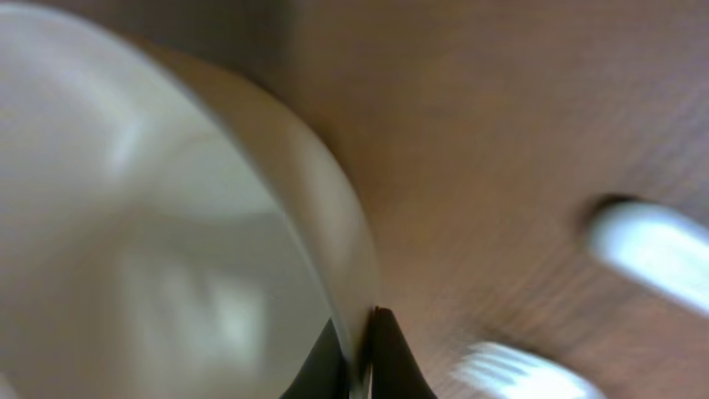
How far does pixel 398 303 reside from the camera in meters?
0.16

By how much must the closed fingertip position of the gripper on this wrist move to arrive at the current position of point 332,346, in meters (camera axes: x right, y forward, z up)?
(-0.004, -0.023, 0.005)

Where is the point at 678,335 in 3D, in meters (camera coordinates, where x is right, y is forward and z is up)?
(0.109, 0.119, -0.046)

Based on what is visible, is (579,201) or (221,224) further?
(221,224)

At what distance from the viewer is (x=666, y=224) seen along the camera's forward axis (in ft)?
0.34

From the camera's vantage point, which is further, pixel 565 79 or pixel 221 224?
pixel 221 224

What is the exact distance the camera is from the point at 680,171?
0.11 metres

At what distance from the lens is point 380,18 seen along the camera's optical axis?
0.13 metres

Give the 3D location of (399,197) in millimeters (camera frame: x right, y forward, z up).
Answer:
(19, 143, 0)

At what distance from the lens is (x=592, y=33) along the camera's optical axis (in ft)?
0.34

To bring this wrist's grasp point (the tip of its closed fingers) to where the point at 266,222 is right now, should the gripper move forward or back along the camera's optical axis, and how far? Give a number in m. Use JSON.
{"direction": "forward", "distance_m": 0.053}

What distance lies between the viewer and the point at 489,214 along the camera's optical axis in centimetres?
13.1

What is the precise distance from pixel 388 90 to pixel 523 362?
0.12 meters

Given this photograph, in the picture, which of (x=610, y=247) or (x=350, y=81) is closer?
(x=610, y=247)

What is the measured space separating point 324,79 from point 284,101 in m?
0.02

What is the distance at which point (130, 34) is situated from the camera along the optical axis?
171mm

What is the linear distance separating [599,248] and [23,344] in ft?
0.68

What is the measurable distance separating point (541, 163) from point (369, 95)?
0.212ft

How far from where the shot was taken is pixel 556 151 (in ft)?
0.38

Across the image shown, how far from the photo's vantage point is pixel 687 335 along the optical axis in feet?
0.39

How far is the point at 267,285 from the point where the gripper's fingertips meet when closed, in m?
0.07

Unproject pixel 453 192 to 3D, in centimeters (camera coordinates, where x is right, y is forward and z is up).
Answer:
(3.8, 13.4, 0.2)

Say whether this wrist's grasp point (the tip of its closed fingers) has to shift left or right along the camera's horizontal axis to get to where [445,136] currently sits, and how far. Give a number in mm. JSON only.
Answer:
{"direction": "right", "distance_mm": 34}

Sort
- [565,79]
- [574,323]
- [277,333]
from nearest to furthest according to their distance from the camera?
[565,79]
[574,323]
[277,333]

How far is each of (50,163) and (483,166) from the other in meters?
0.16

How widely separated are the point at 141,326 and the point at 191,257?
36 millimetres

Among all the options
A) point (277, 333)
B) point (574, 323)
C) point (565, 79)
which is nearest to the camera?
point (565, 79)
